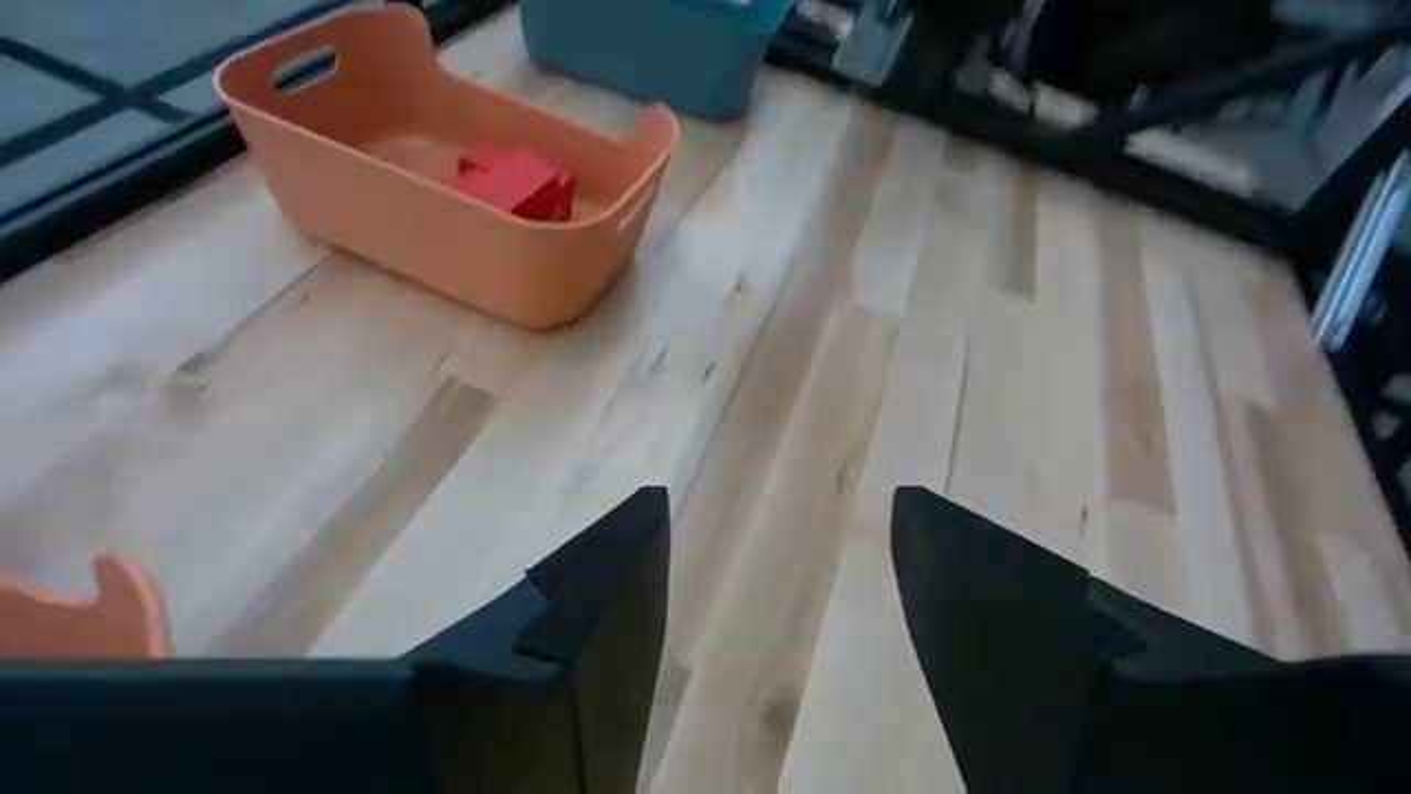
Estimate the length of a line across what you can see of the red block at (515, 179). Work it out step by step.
Real size ≈ 6.9 cm
Opposite edges: (459, 157), (572, 202)
Size in pixels = √((572 - 459)² + (202 - 157)²) = 122 px
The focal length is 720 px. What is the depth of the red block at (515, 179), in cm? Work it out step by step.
Depth = focal length · real size / size in pixels = 720 · 6.9 / 122 = 40.7 cm
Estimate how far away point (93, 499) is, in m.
0.272
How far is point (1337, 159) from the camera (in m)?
0.592
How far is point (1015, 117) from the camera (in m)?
0.654
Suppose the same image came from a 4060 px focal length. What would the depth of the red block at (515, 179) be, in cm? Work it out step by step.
Depth = focal length · real size / size in pixels = 4060 · 6.9 / 122 = 229.6 cm
